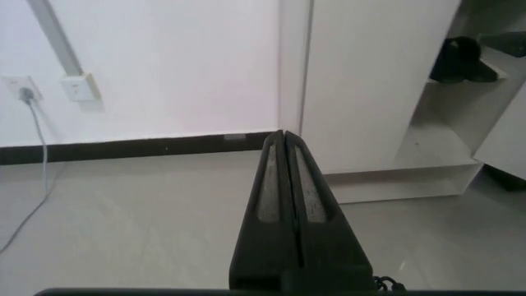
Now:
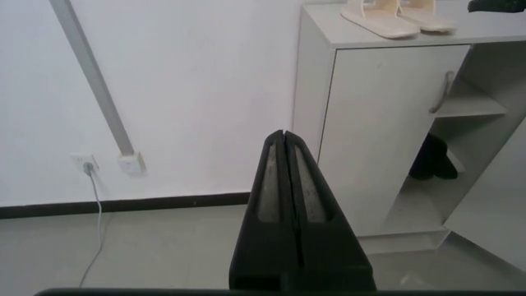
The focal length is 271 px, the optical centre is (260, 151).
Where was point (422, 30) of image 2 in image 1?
out of view
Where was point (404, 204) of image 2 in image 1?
[421, 137]
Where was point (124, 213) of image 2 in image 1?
[79, 162]
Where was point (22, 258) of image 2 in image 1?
out of view
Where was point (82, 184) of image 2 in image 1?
[20, 118]
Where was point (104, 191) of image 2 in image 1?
[52, 131]
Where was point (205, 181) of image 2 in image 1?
[175, 117]
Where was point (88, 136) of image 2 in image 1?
[20, 46]
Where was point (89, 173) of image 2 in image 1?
[29, 103]
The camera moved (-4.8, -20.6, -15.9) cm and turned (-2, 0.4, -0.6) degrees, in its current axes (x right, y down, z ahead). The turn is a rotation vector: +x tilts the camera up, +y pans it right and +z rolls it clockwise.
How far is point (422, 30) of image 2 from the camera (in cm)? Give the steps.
Same point in image 1: out of view, so can't triangulate
Depth ~ 41.3 cm
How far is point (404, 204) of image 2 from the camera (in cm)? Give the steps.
Same point in image 1: (421, 137)
Lens distortion: small
Without the rotation = (421, 137) rotated by (2, -0.4, 0.6) degrees = (419, 129)
Disparity in y = 129 - 204 = -75 px
Pixels from centre = 129 - 151 = -22 px
Depth = (focal length * move down - pixels from centre * move ahead) / disparity = (271 * (-20.6) - (-22) * (-15.9)) / (-75) = (-5582.6 - 349.8) / (-75) = -5932.4 / (-75) = 79.1 cm
